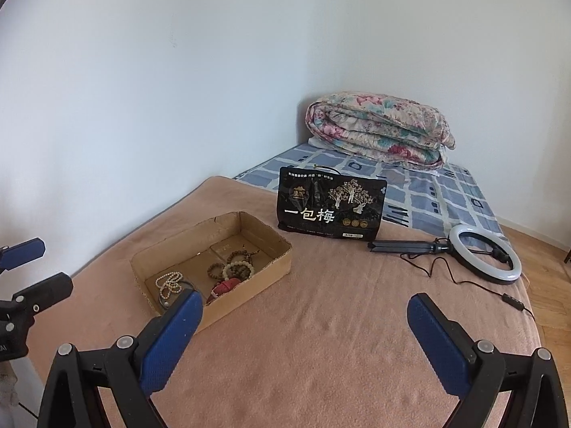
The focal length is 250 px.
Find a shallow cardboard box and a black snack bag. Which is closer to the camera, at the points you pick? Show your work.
Shallow cardboard box: at (192, 250), depth ≈ 45.5 cm
Black snack bag: at (319, 203), depth ≈ 54.4 cm
Comparison: 45.5 < 54.4
Closer to the camera: shallow cardboard box
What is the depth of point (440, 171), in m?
1.186
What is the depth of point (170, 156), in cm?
57.2
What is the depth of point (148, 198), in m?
0.542
